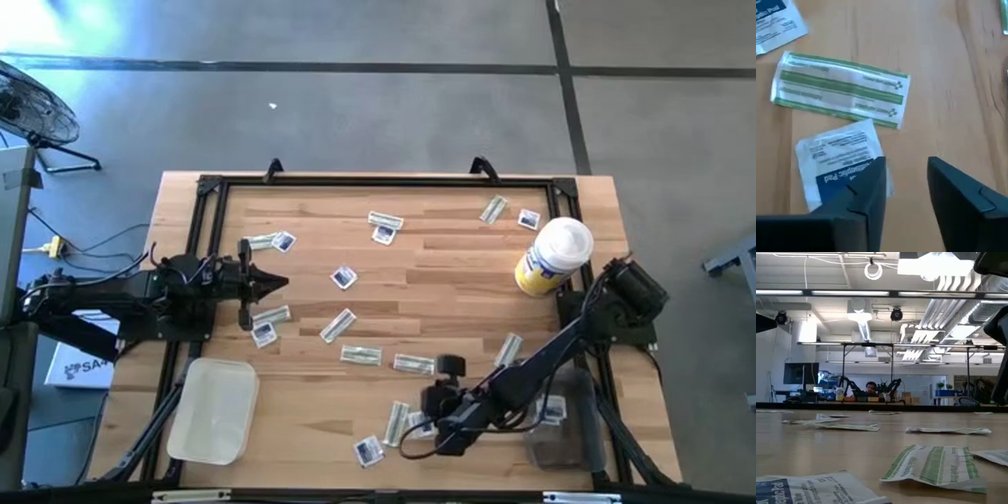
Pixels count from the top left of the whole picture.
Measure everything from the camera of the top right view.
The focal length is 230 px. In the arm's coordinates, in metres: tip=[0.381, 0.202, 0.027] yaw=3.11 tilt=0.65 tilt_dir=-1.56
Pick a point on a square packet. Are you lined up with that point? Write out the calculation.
Square packet: at (835, 164)
Going straight down, the gripper lands at: (907, 171)
Offset right in the picture ≈ -0.044 m
Offset up in the picture ≈ 0.004 m
Picture right, in the arm's axes = (cos(yaw), sin(yaw)) = (cos(3.11), sin(3.11)) = (-1.000, 0.032)
Picture up, in the arm's axes = (-sin(yaw), cos(yaw)) = (-0.032, -1.000)
Move = offset right · picture right + offset up · picture up = -0.044 · (-1.000, 0.032) + 0.004 · (-0.032, -1.000) = (0.044, -0.005) m
Goal = tip + move = (0.381, 0.202) + (0.044, -0.005) = (0.425, 0.197) m
Length of the move = √(0.044² + (-0.005)²) = 0.044 m
Lined up (within 0.02 m)? 0.044 ≥ 0.02, so no
